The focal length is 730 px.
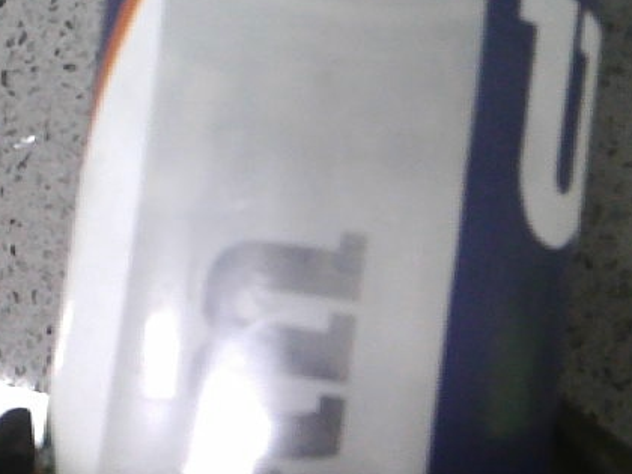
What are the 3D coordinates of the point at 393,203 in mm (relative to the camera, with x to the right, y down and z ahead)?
(8, -4, 79)

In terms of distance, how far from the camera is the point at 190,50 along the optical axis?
0.079m

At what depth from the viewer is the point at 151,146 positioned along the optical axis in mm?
79

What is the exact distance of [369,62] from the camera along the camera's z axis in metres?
0.080

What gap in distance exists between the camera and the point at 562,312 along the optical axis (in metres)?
0.088

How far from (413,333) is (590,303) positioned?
0.076 m

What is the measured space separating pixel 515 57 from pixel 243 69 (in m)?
0.030

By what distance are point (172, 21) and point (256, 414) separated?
43 millimetres

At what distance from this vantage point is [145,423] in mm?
77

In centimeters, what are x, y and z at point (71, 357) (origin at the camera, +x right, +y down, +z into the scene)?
(-2.8, 1.4, 8.2)

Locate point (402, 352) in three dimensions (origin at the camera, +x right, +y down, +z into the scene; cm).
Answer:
(0.9, 1.2, 7.8)

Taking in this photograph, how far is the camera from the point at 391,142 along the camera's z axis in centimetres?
8.0

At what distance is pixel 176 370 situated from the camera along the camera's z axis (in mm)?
76

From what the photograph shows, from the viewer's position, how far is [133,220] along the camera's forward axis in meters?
0.079

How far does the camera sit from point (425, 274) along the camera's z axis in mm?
79

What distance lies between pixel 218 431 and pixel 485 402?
2.9 centimetres
